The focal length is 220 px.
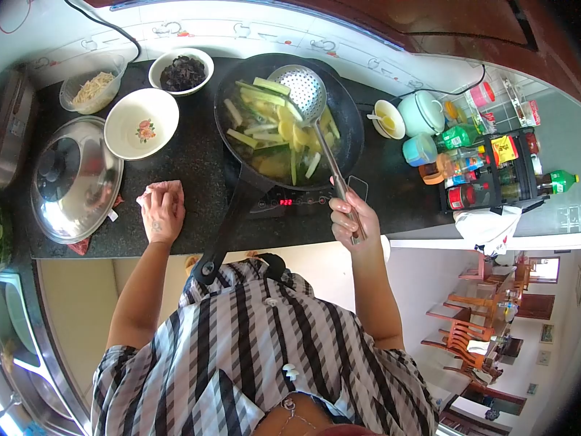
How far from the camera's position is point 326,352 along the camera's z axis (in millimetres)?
195

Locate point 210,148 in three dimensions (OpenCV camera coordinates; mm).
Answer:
(-198, -174, 511)

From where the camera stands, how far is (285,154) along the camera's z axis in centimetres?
47.7

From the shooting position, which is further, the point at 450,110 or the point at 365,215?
the point at 450,110

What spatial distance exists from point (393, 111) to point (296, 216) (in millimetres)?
566

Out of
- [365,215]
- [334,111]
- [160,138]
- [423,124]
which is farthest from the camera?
[423,124]

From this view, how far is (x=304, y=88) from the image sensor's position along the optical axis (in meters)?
0.461

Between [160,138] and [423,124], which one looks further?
[423,124]

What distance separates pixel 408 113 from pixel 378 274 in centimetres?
69.3

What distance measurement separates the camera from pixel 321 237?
1.960ft

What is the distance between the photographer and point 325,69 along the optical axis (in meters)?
0.481

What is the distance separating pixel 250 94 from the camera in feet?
1.435

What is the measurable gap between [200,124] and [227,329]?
493 millimetres

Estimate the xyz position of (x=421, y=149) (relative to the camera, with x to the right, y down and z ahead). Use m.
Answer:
(0.476, -0.243, 0.677)

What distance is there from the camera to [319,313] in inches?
9.81

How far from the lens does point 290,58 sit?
450mm

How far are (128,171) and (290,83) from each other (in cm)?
44.5

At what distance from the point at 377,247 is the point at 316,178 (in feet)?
0.680

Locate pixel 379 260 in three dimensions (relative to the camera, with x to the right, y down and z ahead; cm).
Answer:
(15.9, 7.4, 37.1)

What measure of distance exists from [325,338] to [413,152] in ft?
2.500

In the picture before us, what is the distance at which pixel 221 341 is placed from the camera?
0.186 meters

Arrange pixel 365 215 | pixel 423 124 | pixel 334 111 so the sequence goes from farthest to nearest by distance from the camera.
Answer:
pixel 423 124
pixel 334 111
pixel 365 215
